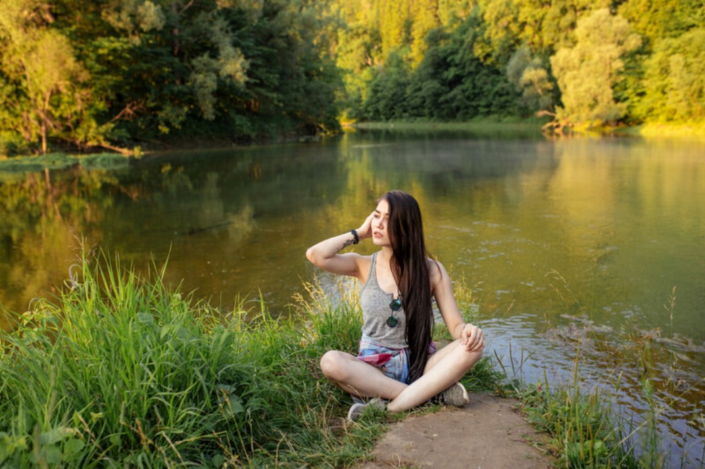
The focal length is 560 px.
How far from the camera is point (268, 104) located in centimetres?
3472

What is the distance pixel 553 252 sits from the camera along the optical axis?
8.04 m

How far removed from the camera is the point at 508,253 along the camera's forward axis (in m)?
8.08

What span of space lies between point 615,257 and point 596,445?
5.78 meters

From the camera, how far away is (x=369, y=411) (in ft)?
9.82

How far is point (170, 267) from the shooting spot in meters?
7.80

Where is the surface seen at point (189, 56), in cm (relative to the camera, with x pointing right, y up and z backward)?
(-864, 948, -2977)

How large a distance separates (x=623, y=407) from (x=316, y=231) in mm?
6705

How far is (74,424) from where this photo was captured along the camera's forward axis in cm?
224

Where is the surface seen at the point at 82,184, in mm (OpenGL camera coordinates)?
(-7981, 1487, -16578)

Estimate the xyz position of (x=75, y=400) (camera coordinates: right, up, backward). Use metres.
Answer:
(-1.15, -0.69, -2.34)

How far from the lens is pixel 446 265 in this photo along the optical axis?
7.39m

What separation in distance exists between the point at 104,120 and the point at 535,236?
2373cm

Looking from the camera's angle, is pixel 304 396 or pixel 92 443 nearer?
pixel 92 443

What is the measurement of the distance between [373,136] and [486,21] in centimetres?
2617

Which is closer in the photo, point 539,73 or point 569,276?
point 569,276

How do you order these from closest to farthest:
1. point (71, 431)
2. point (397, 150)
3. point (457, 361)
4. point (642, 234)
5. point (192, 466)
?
point (71, 431) < point (192, 466) < point (457, 361) < point (642, 234) < point (397, 150)

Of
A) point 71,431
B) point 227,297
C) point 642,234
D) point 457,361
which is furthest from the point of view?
point 642,234

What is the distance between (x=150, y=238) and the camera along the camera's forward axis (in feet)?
31.2

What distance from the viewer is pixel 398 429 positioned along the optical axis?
9.28 ft

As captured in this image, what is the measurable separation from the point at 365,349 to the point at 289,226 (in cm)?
723

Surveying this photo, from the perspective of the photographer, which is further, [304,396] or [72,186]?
[72,186]

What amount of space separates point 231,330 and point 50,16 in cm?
2349
